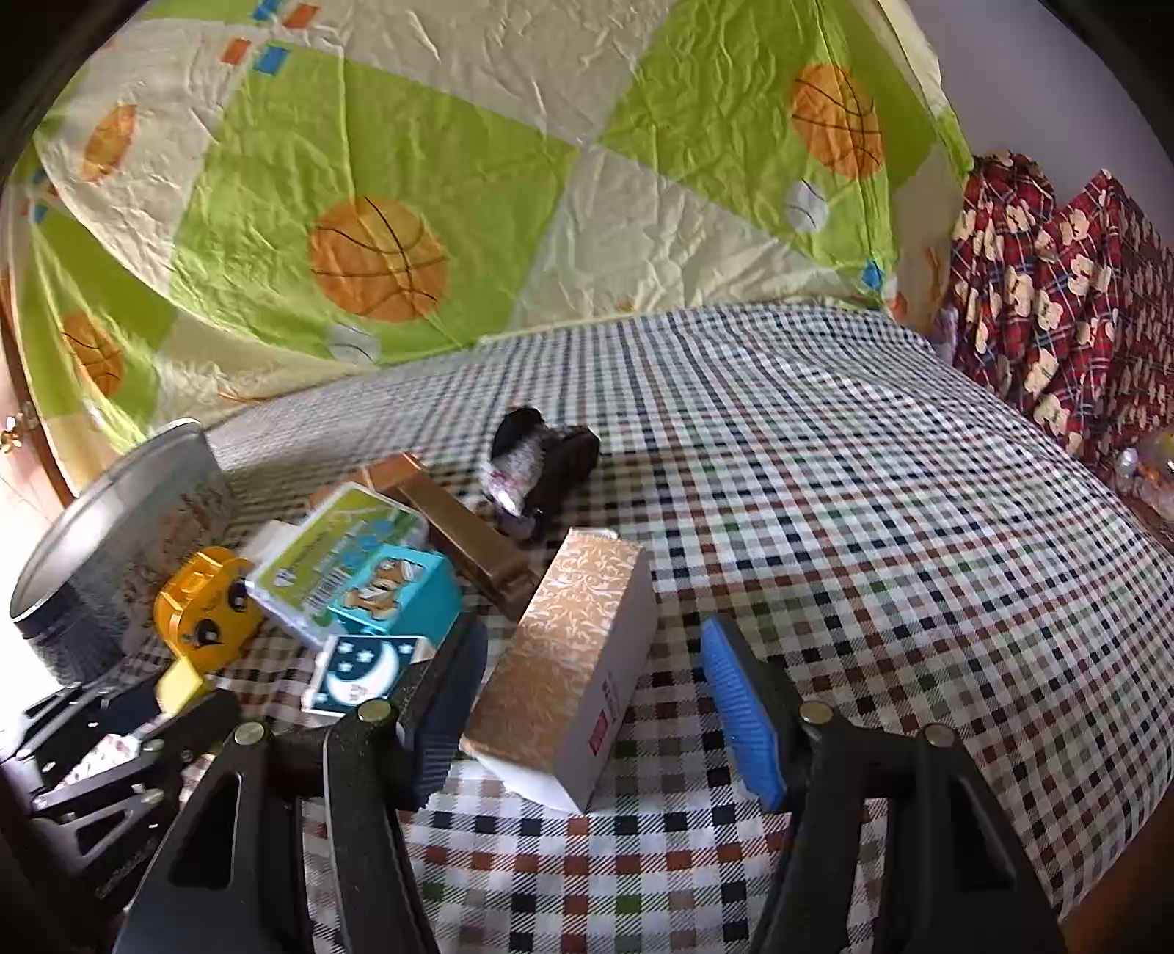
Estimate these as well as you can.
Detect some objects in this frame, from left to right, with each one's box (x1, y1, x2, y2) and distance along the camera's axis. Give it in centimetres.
1. moon and stars block: [302, 635, 434, 716], 12.0 cm
2. turquoise toy block: [329, 545, 462, 646], 14.7 cm
3. brown patterned cardboard box: [463, 530, 657, 812], 9.3 cm

